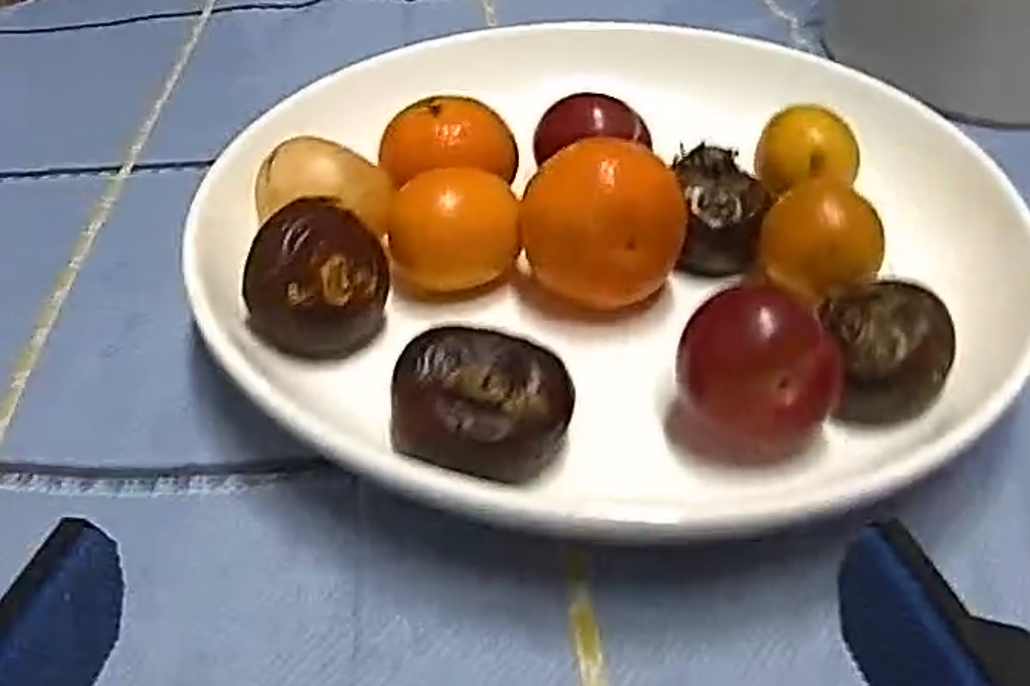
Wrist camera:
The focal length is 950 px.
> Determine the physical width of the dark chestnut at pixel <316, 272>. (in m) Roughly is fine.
0.04 m
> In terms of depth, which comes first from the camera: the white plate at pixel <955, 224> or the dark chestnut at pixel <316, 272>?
the dark chestnut
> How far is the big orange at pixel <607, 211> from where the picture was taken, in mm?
251 mm
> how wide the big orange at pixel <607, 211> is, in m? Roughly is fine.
0.05 m
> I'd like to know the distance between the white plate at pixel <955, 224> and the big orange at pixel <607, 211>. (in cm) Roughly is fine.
13 cm
